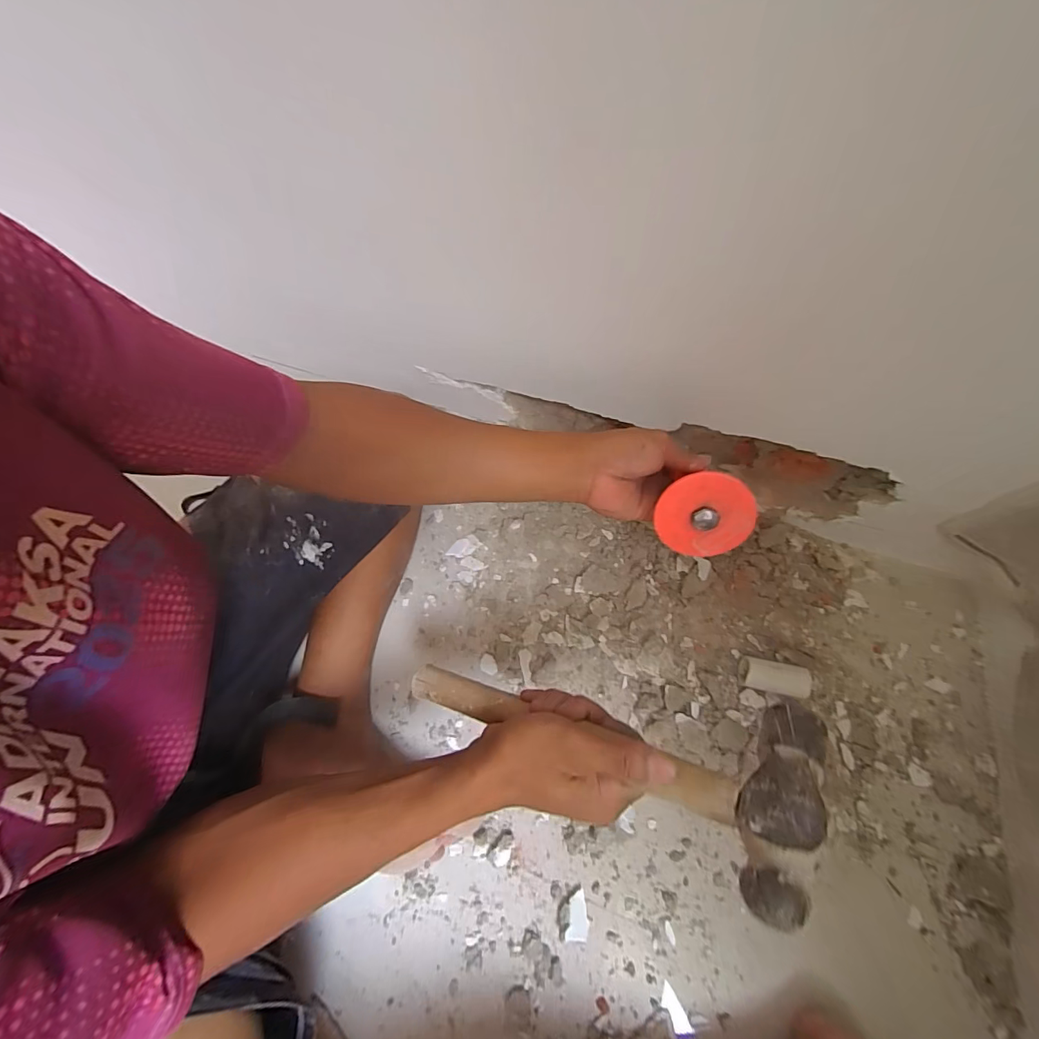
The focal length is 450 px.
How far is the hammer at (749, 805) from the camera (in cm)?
30.9
